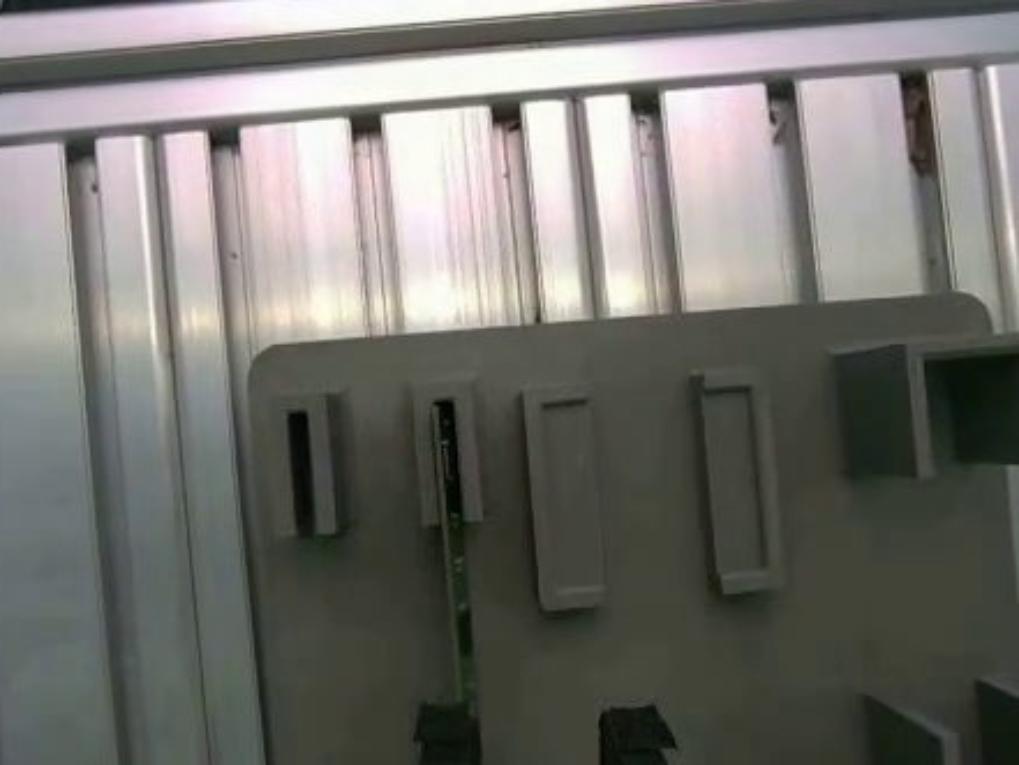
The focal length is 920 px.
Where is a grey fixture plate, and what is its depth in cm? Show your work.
Position in the image: (805, 636)
Opposite edges: (261, 652), (1015, 595)
Span in pixels = √((1015 − 261)² + (652 − 595)²) = 756 px
Physical span ≈ 20.8 cm
Distance from the camera = focal length × physical span / span in pixels = 920 × 20.8 / 756 = 25.3 cm
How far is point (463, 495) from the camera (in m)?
0.224
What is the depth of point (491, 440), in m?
0.245
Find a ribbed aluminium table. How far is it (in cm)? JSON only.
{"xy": [24, 518], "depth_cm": 25.0}
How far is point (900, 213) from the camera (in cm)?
26.2
